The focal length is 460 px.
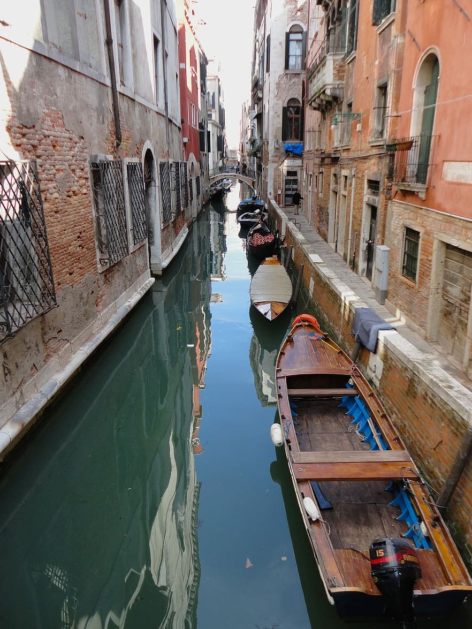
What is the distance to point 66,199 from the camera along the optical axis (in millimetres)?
6654

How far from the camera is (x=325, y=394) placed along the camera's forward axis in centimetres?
595

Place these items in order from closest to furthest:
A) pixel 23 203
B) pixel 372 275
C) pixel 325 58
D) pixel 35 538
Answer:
pixel 35 538 → pixel 23 203 → pixel 372 275 → pixel 325 58

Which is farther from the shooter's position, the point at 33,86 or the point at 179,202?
the point at 179,202

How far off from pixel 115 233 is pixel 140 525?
584cm

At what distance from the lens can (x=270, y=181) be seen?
2567 cm

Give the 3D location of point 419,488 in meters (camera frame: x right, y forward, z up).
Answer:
(1.65, 4.16, -1.56)

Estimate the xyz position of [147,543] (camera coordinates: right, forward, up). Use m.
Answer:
(-0.85, 4.48, -2.22)

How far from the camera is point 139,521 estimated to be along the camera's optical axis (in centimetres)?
474

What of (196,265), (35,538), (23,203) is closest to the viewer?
(35,538)

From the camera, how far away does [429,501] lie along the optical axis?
399 centimetres

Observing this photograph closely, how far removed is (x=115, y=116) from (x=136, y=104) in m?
1.92

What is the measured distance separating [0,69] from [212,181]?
35076 millimetres

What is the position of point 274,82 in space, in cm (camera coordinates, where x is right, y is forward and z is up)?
(197, 2368, 1198)

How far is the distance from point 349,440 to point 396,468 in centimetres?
107

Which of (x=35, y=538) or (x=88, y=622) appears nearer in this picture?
(x=88, y=622)

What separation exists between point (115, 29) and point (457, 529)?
961 cm

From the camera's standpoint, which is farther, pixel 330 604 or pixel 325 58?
pixel 325 58

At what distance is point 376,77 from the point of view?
351 inches

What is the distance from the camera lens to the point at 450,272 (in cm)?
623

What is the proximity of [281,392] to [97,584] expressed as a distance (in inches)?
117

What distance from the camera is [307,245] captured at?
12.4 m

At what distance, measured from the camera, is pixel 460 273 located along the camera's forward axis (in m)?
5.96
